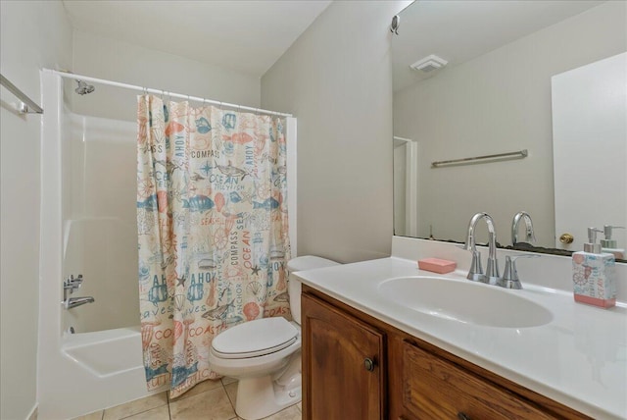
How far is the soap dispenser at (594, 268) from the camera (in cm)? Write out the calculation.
Edge pixels: (592, 227), (595, 306)
Real span ≈ 19.6 cm
Span in the image = sqrt((595 - 592)^2 + (306 - 227)^2) = 79 px
Focal length ≈ 270 px
Distance from the camera = focal length * real span / span in the image = 270 * 19.6 / 79 = 67.0 cm
